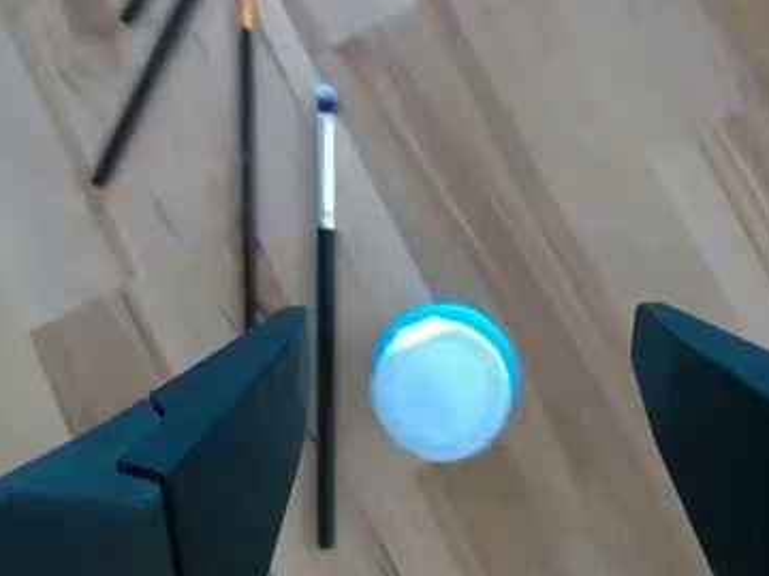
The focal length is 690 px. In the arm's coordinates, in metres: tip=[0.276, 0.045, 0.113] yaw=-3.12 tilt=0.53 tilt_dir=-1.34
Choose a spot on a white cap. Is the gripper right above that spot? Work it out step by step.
White cap: pixel (460, 359)
Spot straight below the gripper: (493, 325)
Error right in the picture ≈ -0.007 m
Error up in the picture ≈ -0.008 m
Picture right, in the arm's axes = (cos(yaw), sin(yaw)) = (cos(-3.12), sin(-3.12)) = (-1.000, -0.022)
Picture up, in the arm's axes = (-sin(yaw), cos(yaw)) = (0.022, -1.000)
Move = error right × picture right + error up × picture up = -0.007 × (-1.000, -0.022) + (-0.008) × (0.022, -1.000) = (0.007, 0.008) m
Goal = tip + move = (0.276, 0.045) + (0.007, 0.008) = (0.283, 0.053) m
Distance to move = √(0.007² + 0.008²) = 0.011 m
Lined up (within 0.02 m)? 0.011 < 0.02, so yes
